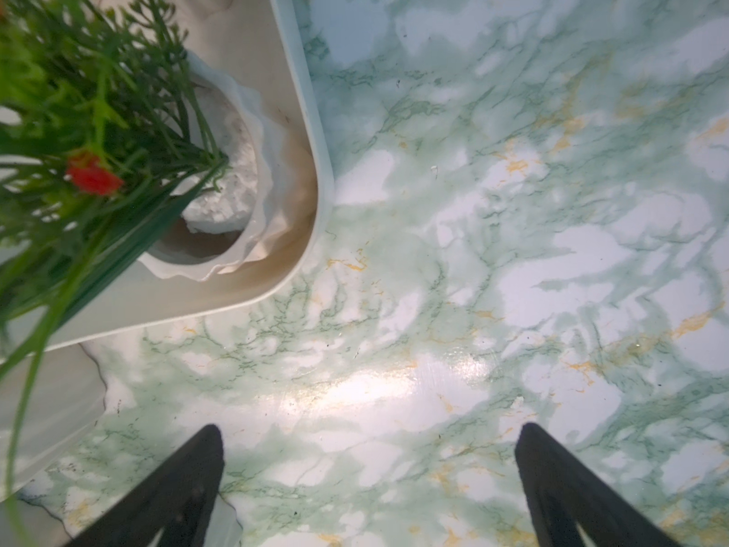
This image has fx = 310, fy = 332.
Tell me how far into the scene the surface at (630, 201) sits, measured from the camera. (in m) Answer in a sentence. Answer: Relative to the camera, the surface at (630, 201) sits at a depth of 0.199 m.
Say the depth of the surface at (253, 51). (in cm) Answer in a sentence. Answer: Along the camera's viewing axis, the surface at (253, 51) is 18.4 cm out.
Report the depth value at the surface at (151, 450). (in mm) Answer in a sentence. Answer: From where the picture was taken, the surface at (151, 450) is about 249 mm away.
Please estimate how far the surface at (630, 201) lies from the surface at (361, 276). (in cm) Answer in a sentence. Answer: As the crow flies, the surface at (630, 201) to the surface at (361, 276) is 18.0 cm.
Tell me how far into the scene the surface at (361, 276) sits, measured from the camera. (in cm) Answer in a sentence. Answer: The depth of the surface at (361, 276) is 21.4 cm.
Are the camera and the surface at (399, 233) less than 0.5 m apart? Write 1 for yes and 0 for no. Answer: 1
